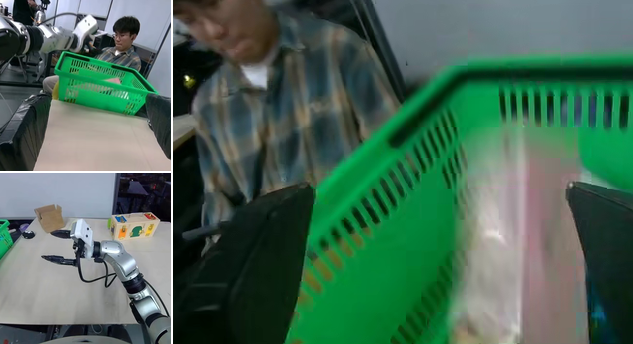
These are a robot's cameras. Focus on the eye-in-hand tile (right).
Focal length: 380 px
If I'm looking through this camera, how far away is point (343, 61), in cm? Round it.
around 78cm
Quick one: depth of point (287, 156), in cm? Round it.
around 83cm
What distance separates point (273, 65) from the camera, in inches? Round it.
around 31in
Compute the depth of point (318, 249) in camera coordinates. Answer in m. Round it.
around 0.31m
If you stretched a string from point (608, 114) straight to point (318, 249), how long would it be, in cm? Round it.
around 27cm
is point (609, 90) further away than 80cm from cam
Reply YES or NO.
NO
